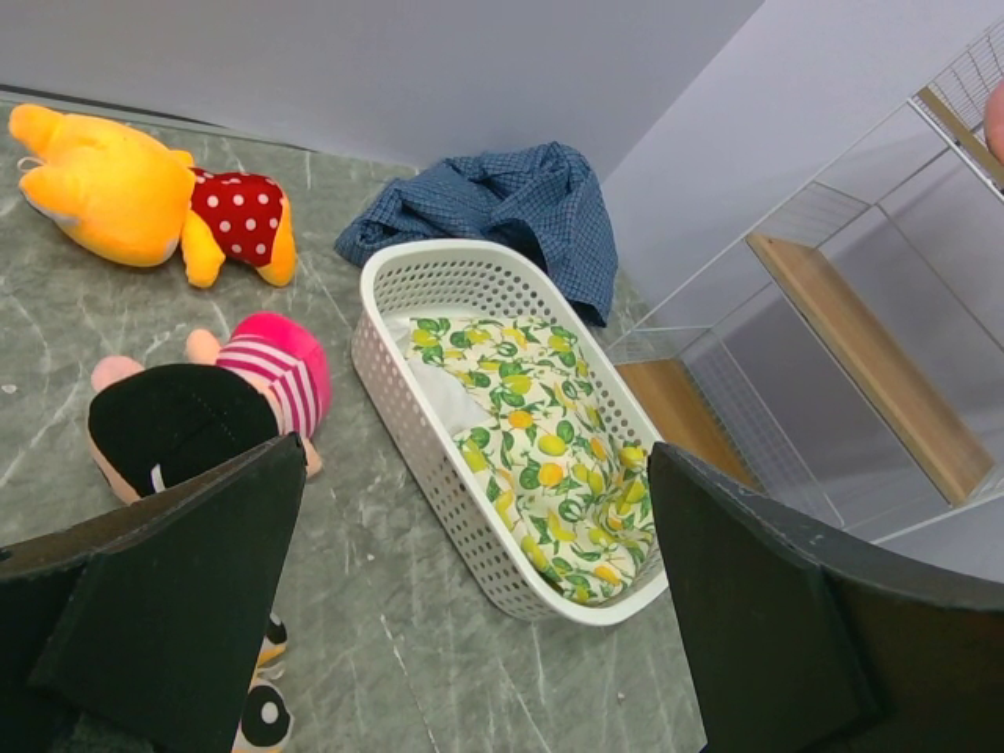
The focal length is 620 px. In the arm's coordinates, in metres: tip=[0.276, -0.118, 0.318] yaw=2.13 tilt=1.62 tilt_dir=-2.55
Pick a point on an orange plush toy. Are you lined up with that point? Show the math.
Orange plush toy: at (134, 200)
Where the gripper would land if lowered straight down: (198, 724)
Offset right in the picture ~ -0.159 m
Offset up in the picture ~ 0.289 m
Picture right, in the arm's axes = (cos(yaw), sin(yaw)) = (cos(2.13), sin(2.13)) = (-0.531, 0.848)
Picture up, in the arm's axes = (-sin(yaw), cos(yaw)) = (-0.848, -0.531)
Move = offset right * picture right + offset up * picture up = -0.159 * (-0.531, 0.848) + 0.289 * (-0.848, -0.531) = (-0.161, -0.288) m
Goal = tip + move = (0.276, -0.118) + (-0.161, -0.288) = (0.115, -0.406) m
Length of the move = sqrt((-0.161)**2 + (-0.288)**2) = 0.330 m
Lined up (within 0.02 m)? 0.330 >= 0.02, so no
